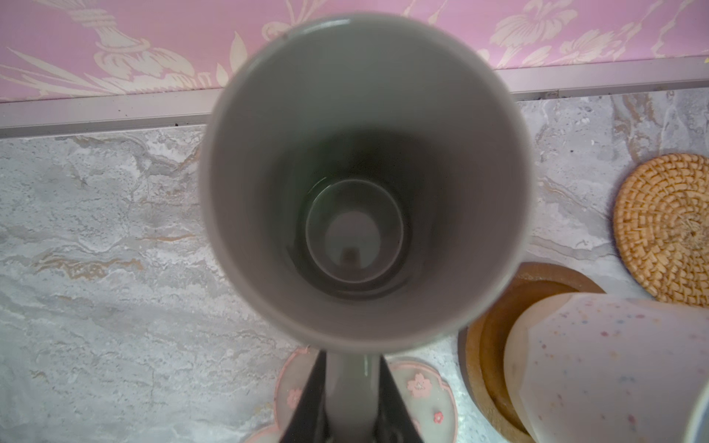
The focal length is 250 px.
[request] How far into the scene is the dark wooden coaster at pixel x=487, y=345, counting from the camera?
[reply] 15.9 cm
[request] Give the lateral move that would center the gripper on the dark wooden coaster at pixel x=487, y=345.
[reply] 8.8 cm right
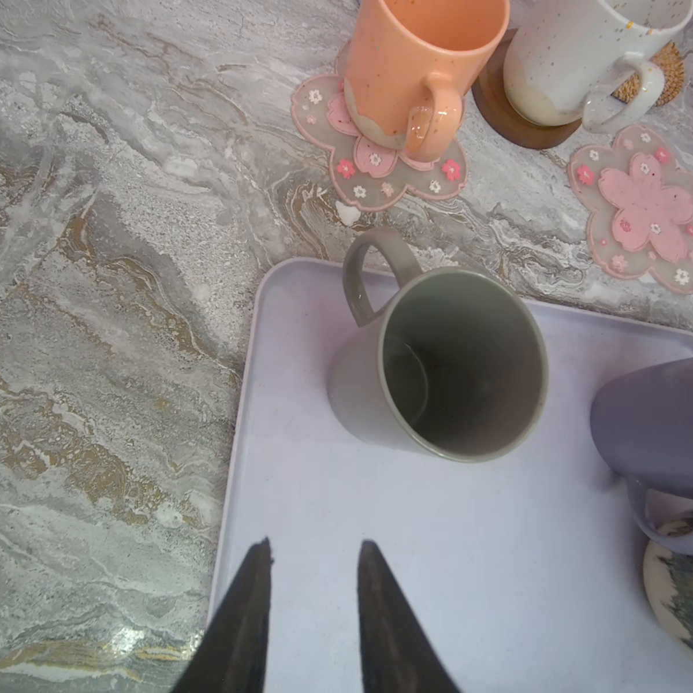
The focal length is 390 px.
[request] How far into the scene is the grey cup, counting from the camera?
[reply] 25.5 cm
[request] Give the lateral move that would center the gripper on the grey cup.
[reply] 8.6 cm right
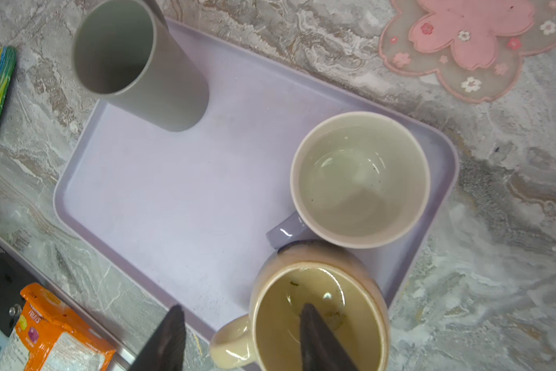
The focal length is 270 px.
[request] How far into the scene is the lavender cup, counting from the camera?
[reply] 25.1 cm
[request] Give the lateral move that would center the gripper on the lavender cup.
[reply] 11.7 cm right
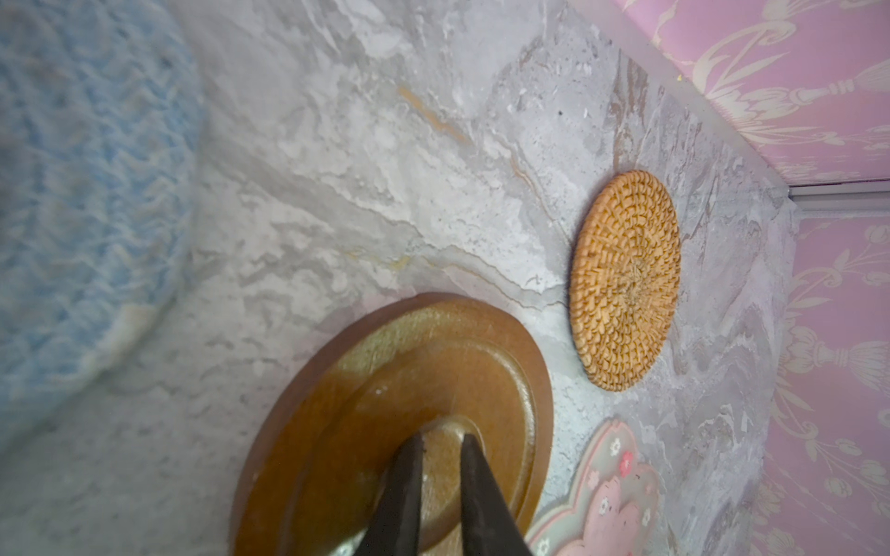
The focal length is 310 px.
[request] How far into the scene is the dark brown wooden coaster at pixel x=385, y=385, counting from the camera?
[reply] 8.3 cm
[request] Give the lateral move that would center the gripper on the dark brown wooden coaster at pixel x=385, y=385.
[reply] 1.4 cm left
